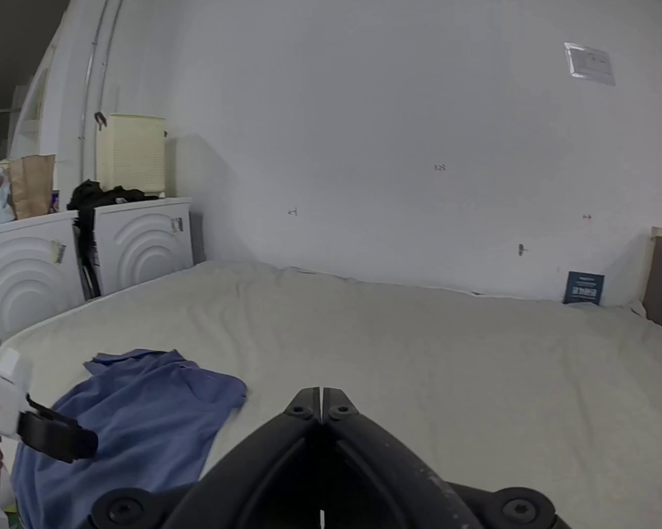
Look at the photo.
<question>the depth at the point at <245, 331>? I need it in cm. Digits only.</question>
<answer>65.8</answer>
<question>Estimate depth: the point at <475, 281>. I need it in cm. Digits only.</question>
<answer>101.1</answer>
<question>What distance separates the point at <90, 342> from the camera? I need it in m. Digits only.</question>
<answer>0.531</answer>
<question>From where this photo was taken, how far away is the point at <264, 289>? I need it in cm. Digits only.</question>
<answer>96.7</answer>
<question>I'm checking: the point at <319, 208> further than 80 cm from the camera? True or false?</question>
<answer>True.</answer>
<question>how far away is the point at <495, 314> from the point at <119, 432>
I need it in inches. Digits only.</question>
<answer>36.9</answer>
